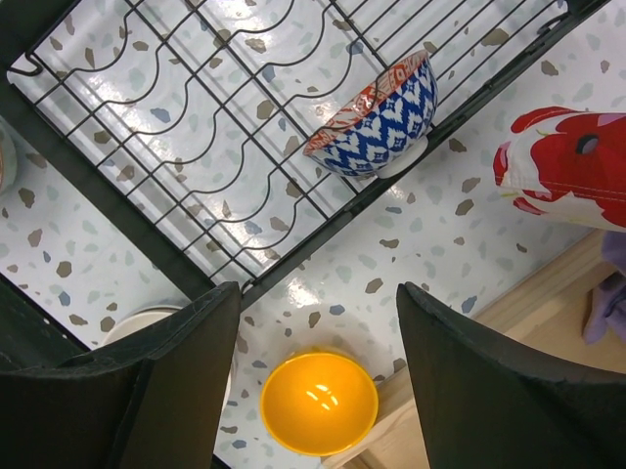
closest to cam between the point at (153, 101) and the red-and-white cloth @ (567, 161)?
the red-and-white cloth @ (567, 161)
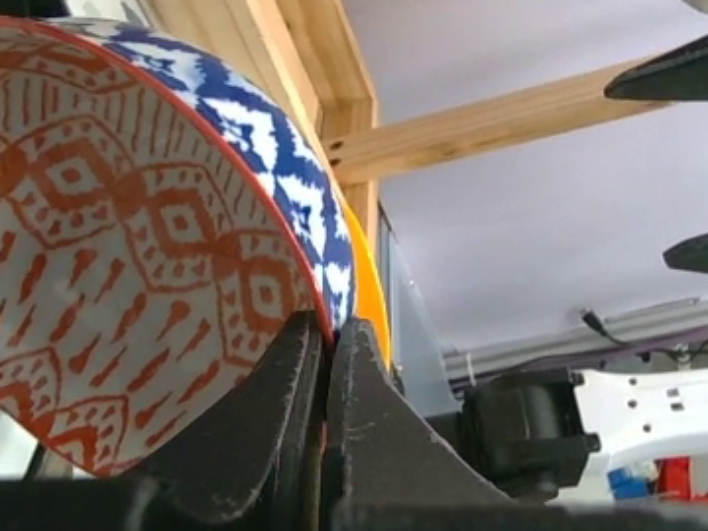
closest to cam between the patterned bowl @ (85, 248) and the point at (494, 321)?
the patterned bowl @ (85, 248)
